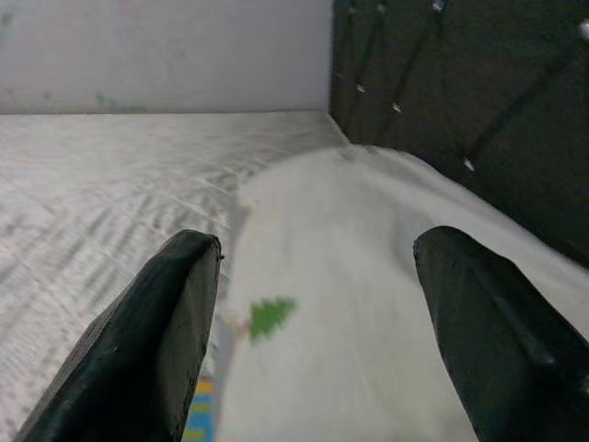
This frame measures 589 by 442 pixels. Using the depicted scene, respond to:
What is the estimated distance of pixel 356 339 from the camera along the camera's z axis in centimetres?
26.0

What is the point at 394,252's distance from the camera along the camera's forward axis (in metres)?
0.311

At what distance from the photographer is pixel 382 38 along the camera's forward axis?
0.791 meters

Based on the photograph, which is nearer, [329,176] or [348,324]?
[348,324]

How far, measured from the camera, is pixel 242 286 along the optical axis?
370 mm

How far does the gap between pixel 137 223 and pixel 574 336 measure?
0.715 m

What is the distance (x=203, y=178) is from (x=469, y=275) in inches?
33.03

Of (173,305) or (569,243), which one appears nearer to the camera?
(173,305)

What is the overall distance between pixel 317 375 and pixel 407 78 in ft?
1.890

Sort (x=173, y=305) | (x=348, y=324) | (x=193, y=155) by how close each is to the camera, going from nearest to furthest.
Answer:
(x=173, y=305), (x=348, y=324), (x=193, y=155)

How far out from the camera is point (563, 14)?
335 mm

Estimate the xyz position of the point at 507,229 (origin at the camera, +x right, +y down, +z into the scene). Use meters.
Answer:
(0.183, 0.010, 0.325)

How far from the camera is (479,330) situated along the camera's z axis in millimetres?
73

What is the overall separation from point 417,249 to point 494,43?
42.5cm

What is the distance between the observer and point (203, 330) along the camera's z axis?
90 mm

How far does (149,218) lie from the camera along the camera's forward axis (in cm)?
70.9

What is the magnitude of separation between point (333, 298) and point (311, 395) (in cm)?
7.5

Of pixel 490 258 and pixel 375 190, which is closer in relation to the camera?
pixel 490 258

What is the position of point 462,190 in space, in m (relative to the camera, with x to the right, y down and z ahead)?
(0.185, -0.031, 0.417)

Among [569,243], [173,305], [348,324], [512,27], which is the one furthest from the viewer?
[512,27]

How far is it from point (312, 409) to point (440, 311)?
0.177 meters

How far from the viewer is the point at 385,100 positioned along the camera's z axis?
783mm

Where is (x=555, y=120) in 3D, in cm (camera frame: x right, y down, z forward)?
(23.6, -8.9, 34.1)
